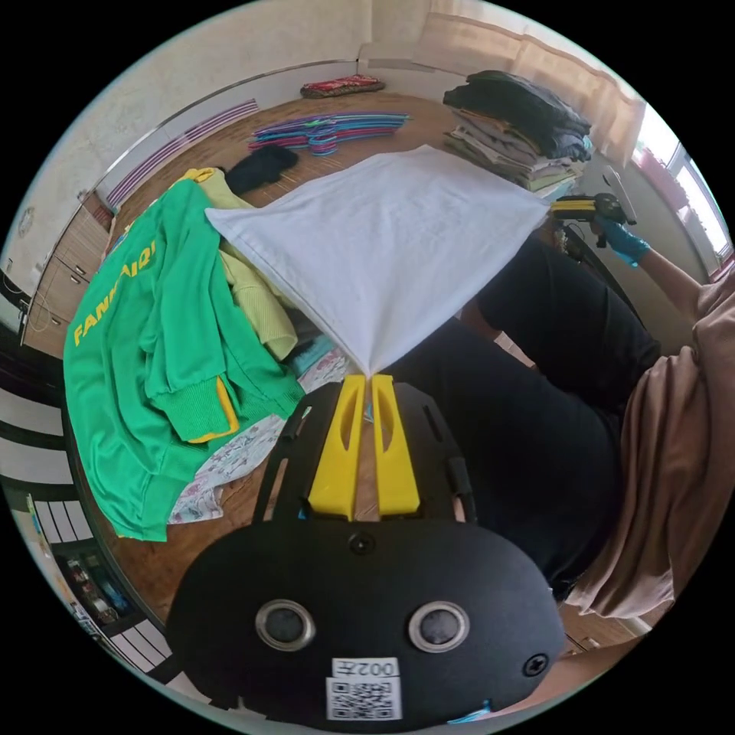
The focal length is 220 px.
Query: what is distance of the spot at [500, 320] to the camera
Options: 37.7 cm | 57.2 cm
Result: 37.7 cm
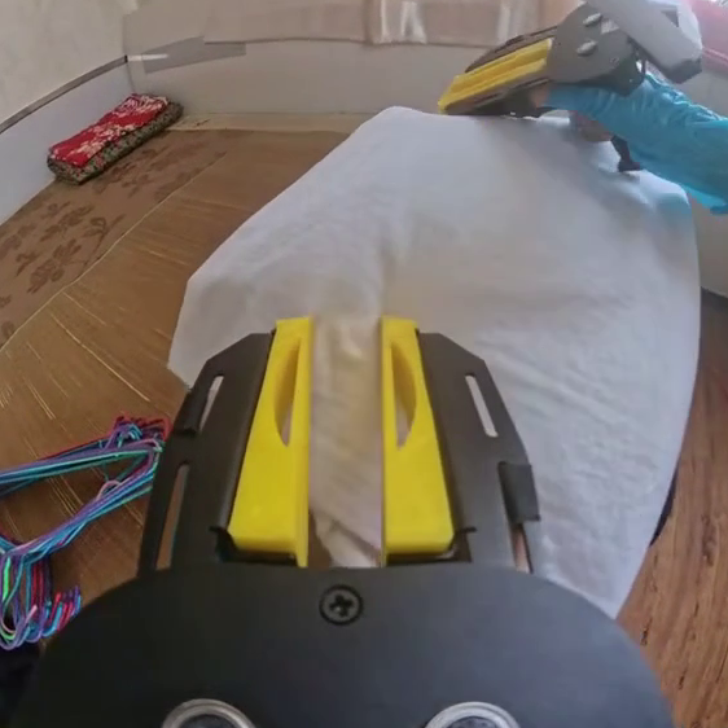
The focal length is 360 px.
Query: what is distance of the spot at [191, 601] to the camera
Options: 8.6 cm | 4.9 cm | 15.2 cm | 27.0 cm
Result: 4.9 cm
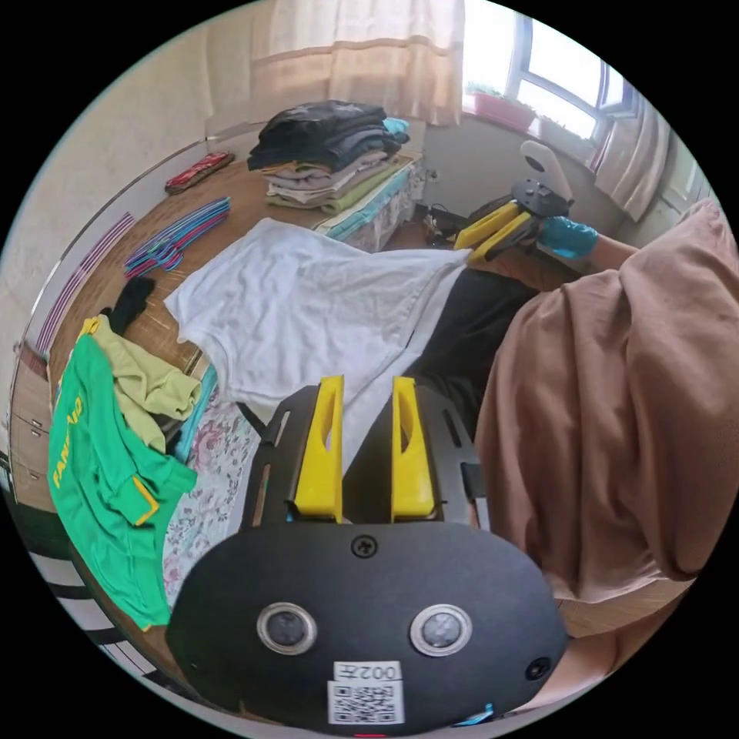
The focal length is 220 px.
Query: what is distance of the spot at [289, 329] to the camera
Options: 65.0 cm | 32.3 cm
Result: 32.3 cm
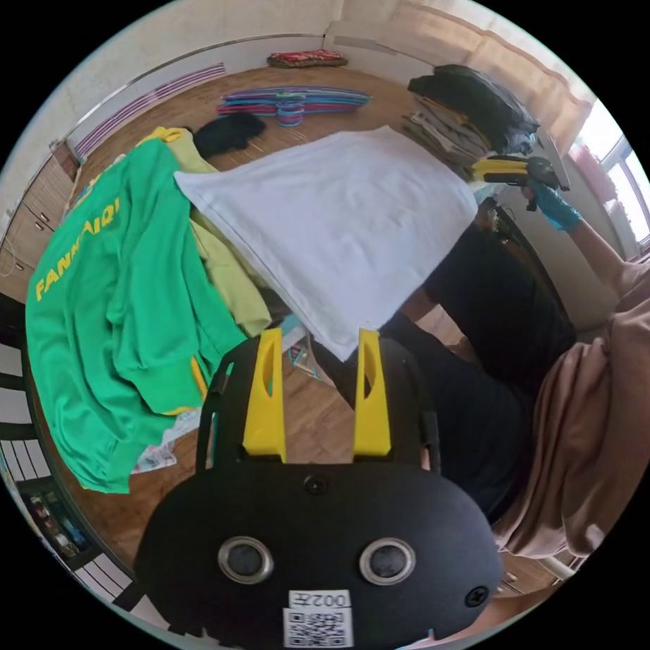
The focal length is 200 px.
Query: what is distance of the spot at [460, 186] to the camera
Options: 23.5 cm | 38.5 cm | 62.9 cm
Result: 38.5 cm
